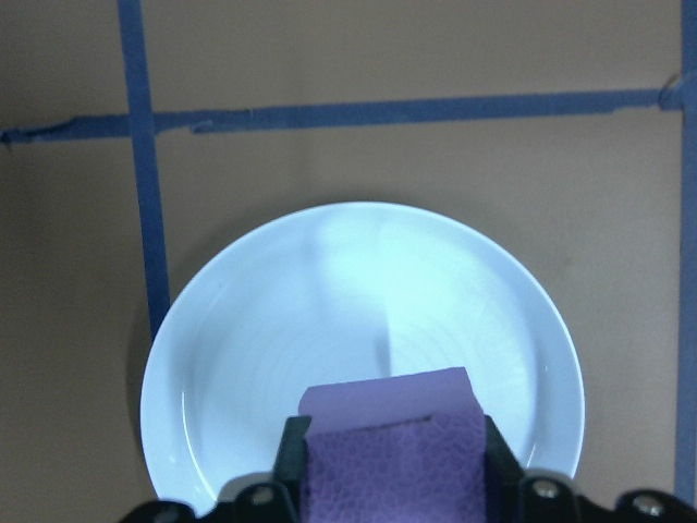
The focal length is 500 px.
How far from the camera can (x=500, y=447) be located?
134 millimetres

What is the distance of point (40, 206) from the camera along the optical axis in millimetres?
224

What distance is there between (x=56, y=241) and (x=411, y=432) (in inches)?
7.27

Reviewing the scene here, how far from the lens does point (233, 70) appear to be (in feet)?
0.720

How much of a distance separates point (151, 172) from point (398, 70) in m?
0.119

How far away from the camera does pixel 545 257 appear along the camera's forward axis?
0.770 feet

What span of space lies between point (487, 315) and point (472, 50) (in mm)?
118

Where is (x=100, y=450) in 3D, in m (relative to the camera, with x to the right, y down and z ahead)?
(-0.119, 0.090, 0.237)

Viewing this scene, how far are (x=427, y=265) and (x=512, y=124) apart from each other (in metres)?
0.074

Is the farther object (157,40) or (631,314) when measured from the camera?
(631,314)

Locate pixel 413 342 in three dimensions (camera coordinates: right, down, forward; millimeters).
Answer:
(28, 38, 235)

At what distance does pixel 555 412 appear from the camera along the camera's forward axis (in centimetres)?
23.4

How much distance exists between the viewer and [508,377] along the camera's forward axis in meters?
0.237

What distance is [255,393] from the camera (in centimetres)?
23.6

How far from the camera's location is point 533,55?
0.222 meters

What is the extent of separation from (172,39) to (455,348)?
187mm

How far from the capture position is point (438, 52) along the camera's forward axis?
0.723 ft

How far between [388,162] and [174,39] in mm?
107

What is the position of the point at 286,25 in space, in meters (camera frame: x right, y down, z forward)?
(-0.029, -0.102, 0.218)
